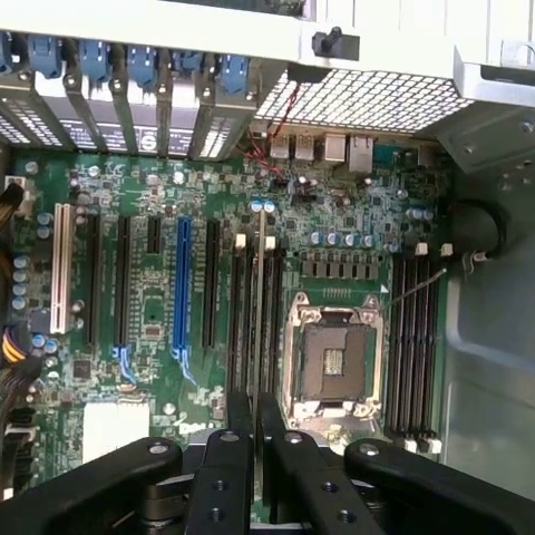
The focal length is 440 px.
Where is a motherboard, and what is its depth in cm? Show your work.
Position in the image: (177, 284)
Opposite edges: (9, 318), (390, 309)
Size in pixels = sqrt((390 - 9)^2 + (318 - 309)^2) = 381 px
Real size: about 27.6 cm
Distance = focal length * real size / size in pixels = 440 * 27.6 / 381 = 31.9 cm
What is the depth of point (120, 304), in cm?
29.9
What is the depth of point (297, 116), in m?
0.27
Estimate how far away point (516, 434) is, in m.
0.27
